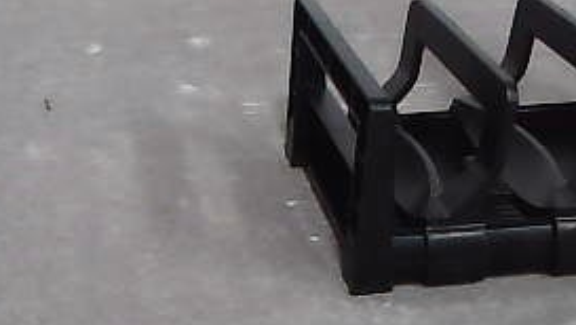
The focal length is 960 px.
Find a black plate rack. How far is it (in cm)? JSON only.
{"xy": [492, 184], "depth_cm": 36.1}
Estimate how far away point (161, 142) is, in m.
0.474
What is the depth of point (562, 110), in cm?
45.4
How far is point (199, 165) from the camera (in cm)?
45.3
